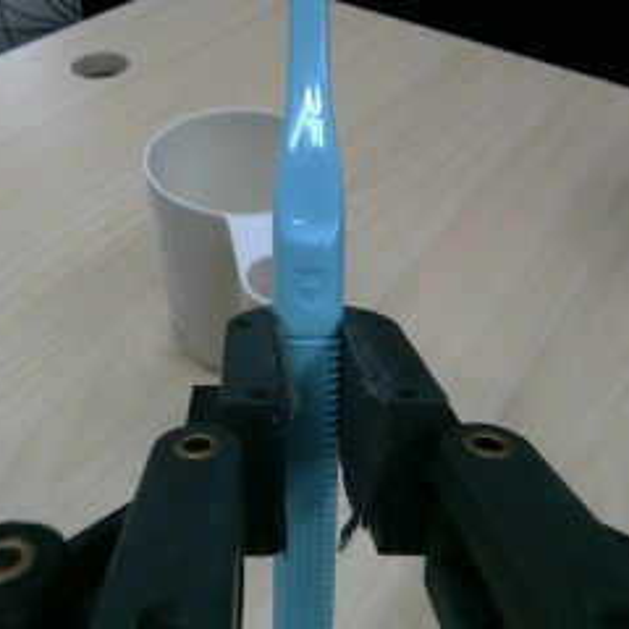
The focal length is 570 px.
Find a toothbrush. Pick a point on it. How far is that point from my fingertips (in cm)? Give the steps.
Where the fingertips would meet: pixel (310, 352), depth ≈ 11.4 cm
Toothbrush: pixel (310, 169), depth ≈ 8.9 cm
Ahead = object depth - fingertip depth = 8.9 - 11.4 = -2.5 cm
Right of the fingertips ≈ -0.2 cm
Down from the fingertips ≈ -3.0 cm
Distance = √(ahead² + right² + down²) = √((-2.5)² + (-0.2)² + (-3.0)²) = 3.9 cm
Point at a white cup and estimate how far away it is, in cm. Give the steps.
Pixel: (210, 161)
Edge pixels: (199, 359), (215, 111)
Apparent size = √((215 - 199)² + (359 - 111)²) = 249 px
Actual size ≈ 11.0 cm
Distance = focal length × actual size / apparent size = 570 × 11.0 / 249 = 25.2 cm
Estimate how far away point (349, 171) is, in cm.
38.3
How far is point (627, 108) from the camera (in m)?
0.452
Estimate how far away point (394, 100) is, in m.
0.449
